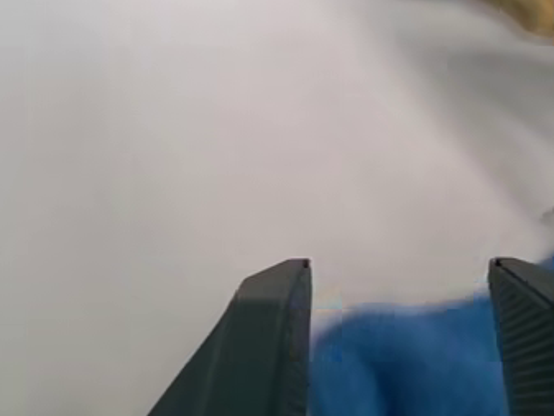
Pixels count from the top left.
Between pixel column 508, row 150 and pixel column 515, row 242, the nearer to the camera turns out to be pixel column 515, row 242.
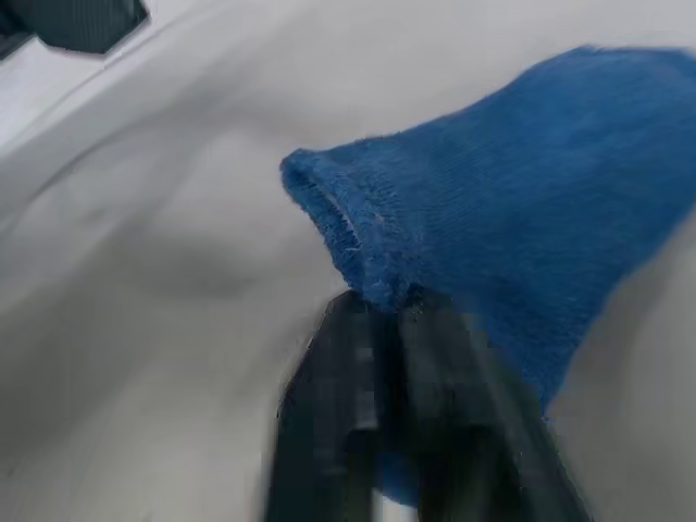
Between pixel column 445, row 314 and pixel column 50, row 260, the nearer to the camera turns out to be pixel column 445, row 314.
